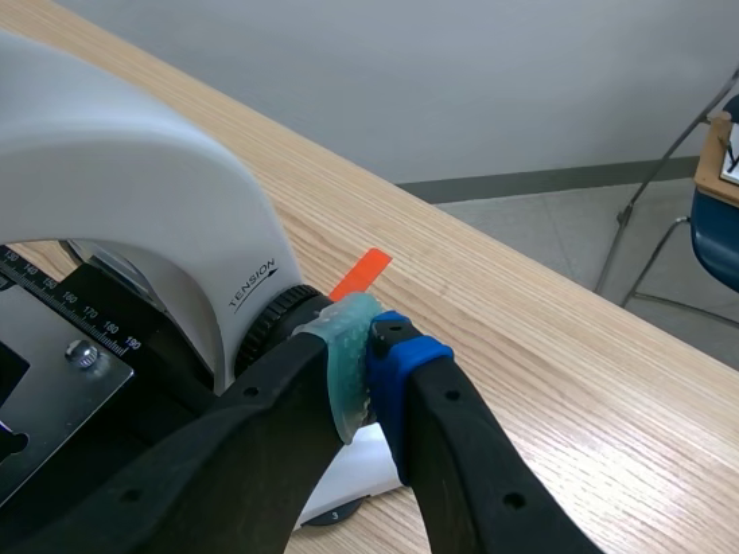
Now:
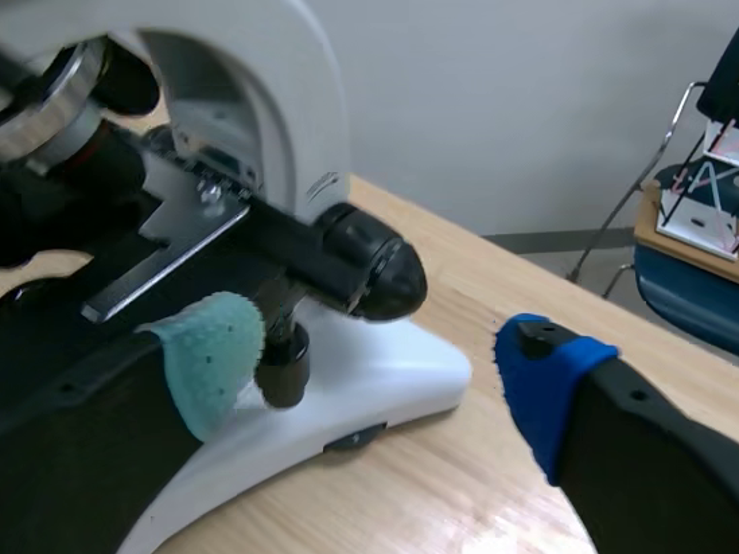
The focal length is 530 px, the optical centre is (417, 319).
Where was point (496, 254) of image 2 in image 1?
[506, 259]
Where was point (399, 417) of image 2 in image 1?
[382, 489]
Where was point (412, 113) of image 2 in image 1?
[445, 42]
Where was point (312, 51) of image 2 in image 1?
[187, 170]
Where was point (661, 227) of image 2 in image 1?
[727, 173]
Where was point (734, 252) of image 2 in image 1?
out of view
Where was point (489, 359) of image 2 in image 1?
[495, 400]
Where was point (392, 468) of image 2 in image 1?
[377, 538]
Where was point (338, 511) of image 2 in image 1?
out of view
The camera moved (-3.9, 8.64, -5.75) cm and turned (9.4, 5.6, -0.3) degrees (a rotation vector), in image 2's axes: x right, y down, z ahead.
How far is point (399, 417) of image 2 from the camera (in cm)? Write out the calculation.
Match in image 1: (382, 489)
Lens distortion: small
Corrected for the turn = (382, 489) rotated by (-9.4, -5.6, 0.3) degrees = (324, 594)
Parallax in y = 594 - 417 = 177 px
Pixels from centre = 594 - 319 = 275 px
Depth = (focal length * move down - pixels from centre * move ahead) / parallax = (530 * 8.64 - 275 * (-5.75)) / 177 = (4579.2 - (-1581.25)) / 177 = 6160.45 / 177 = 34.8 cm
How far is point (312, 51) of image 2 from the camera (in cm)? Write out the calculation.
Match in image 1: (187, 170)
Lens distortion: small
Corrected for the turn = (187, 170) rotated by (-9.4, -5.6, 0.3) degrees = (132, 254)
Parallax in y = 254 - 51 = 203 px
Pixels from centre = 254 - 319 = -65 px
Depth = (focal length * move down - pixels from centre * move ahead) / parallax = (530 * 8.64 - (-65) * (-5.75)) / 203 = (4579.2 - 373.75) / 203 = 4205.45 / 203 = 20.7 cm
